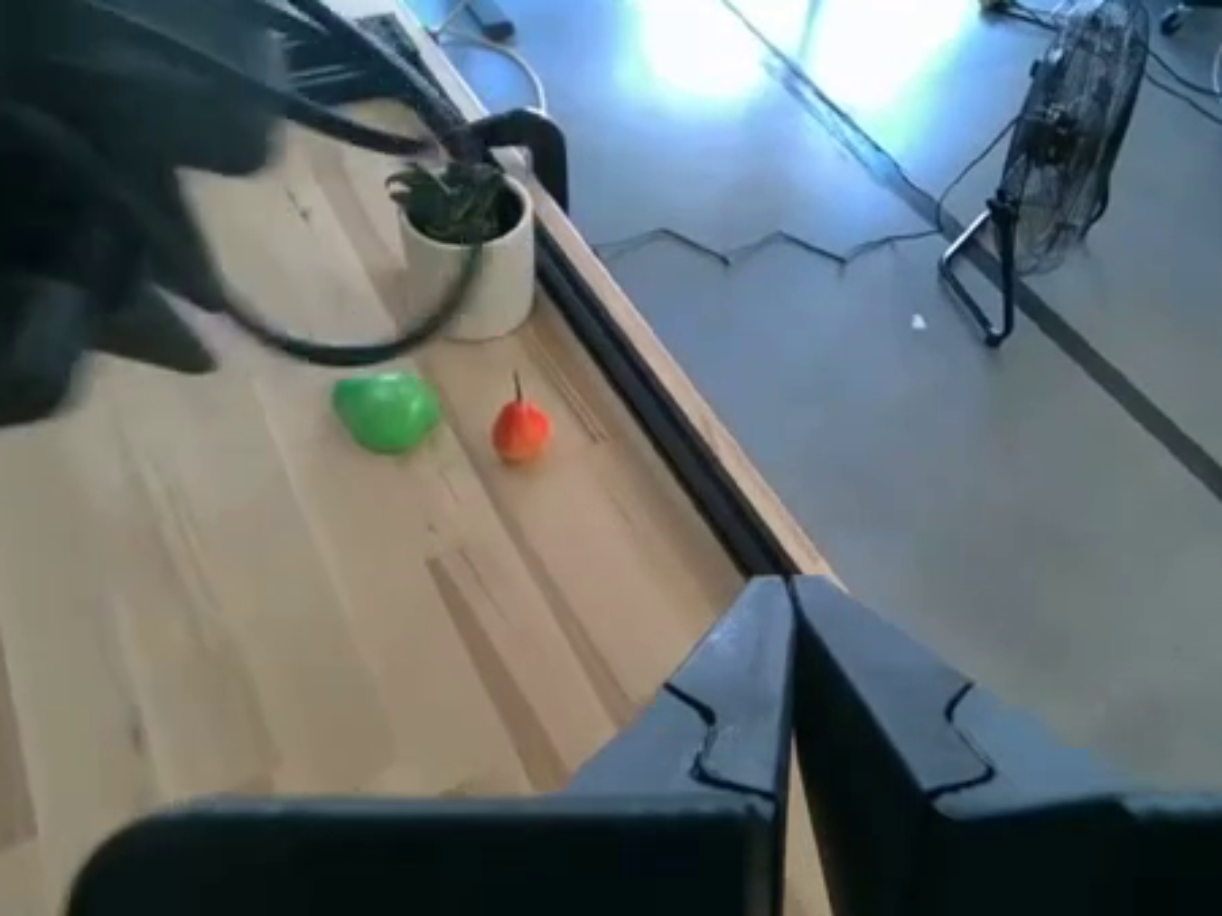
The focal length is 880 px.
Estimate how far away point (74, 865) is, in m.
0.342
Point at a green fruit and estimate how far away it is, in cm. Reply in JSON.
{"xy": [383, 402], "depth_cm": 47.7}
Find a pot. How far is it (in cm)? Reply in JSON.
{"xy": [502, 291], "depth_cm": 51.5}
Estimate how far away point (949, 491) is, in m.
1.636
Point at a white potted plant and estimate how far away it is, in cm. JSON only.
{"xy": [461, 199], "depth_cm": 49.3}
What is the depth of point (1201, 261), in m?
2.185
